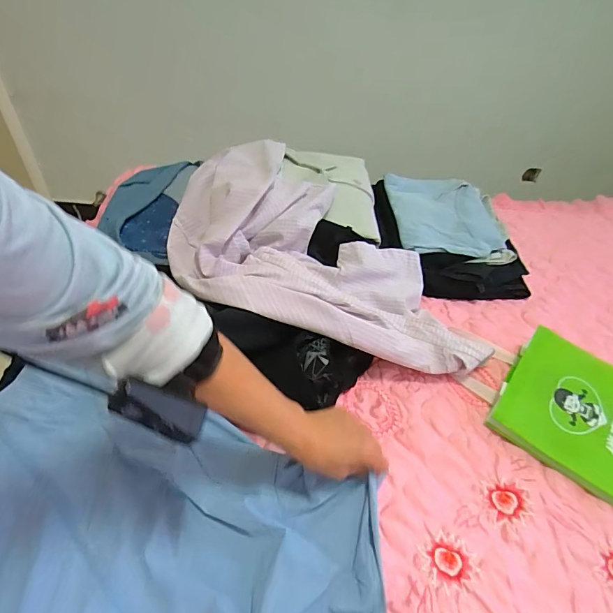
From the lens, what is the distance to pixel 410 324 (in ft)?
2.16

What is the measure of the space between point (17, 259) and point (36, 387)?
0.43 metres

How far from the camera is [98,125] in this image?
3.883ft

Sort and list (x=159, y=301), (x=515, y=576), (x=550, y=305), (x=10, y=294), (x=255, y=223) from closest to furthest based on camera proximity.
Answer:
1. (x=10, y=294)
2. (x=159, y=301)
3. (x=515, y=576)
4. (x=255, y=223)
5. (x=550, y=305)

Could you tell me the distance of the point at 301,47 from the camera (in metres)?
0.65

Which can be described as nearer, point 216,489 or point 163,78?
point 216,489

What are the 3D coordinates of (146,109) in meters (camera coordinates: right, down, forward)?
(-0.414, -0.512, 1.052)

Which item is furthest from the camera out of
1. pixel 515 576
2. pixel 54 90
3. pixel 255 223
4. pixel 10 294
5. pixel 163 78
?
pixel 54 90

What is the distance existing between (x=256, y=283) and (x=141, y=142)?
0.81 metres

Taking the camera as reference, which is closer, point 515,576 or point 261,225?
point 515,576

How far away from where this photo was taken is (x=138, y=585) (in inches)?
17.21

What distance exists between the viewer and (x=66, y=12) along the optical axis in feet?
3.08

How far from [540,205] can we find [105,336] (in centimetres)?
122.3

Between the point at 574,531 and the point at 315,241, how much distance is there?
0.58 meters

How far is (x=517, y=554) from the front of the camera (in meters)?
0.49

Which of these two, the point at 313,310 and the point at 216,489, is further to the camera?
the point at 313,310

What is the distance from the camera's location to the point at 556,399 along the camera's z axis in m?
0.61

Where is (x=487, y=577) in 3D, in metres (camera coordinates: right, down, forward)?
(0.209, 0.313, 0.468)

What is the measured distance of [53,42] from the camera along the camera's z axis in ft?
3.39

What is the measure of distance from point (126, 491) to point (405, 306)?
0.50 m

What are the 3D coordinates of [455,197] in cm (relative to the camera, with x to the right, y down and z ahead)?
(35.6, -26.1, 96.7)

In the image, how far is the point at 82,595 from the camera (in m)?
0.43

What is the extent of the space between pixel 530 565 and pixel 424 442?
17.8cm
